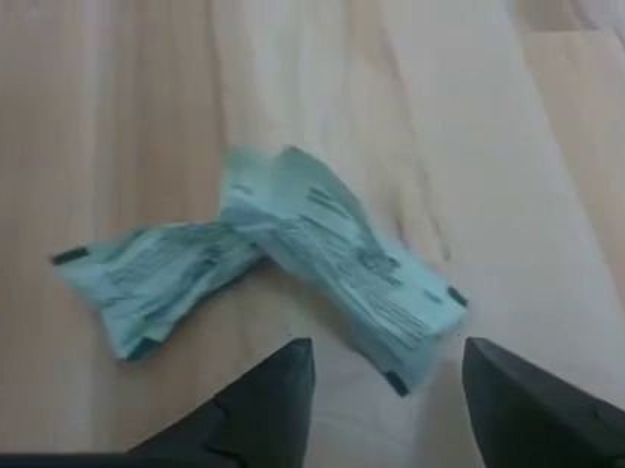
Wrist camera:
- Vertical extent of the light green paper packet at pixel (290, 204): 2.0 centimetres
